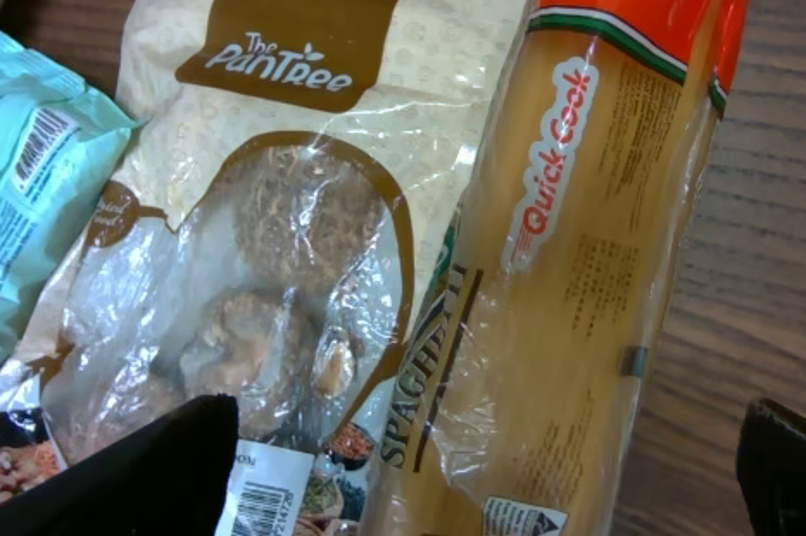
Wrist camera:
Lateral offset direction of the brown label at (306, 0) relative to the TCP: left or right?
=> Left
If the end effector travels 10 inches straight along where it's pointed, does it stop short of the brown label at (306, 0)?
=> Nope
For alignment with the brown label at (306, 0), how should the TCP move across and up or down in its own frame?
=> Left by 2.4 inches, then up by 2.4 inches
